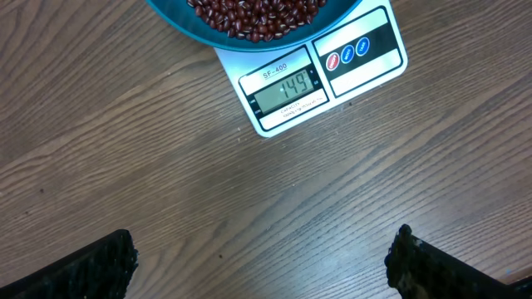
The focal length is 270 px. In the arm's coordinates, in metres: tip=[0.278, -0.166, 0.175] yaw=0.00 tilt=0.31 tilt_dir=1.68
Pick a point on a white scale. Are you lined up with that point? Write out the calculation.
White scale: at (293, 81)
Where the gripper would land: (272, 157)
Offset right in the picture ≈ 0.018 m
Offset up in the picture ≈ 0.074 m
Picture right, in the arm's axes = (cos(yaw), sin(yaw)) = (cos(0.00), sin(0.00)) = (1.000, 0.000)
Picture up, in the arm's axes = (-sin(yaw), cos(yaw)) = (0.000, 1.000)
Move = offset right · picture right + offset up · picture up = 0.018 · (1.000, 0.000) + 0.074 · (0.000, 1.000) = (0.018, 0.074) m
Goal = tip + move = (0.278, -0.166) + (0.018, 0.074) = (0.296, -0.092) m
Distance to move = √(0.018² + 0.074²) = 0.076 m
Lined up (within 0.02 m)? 0.076 ≥ 0.02, so no
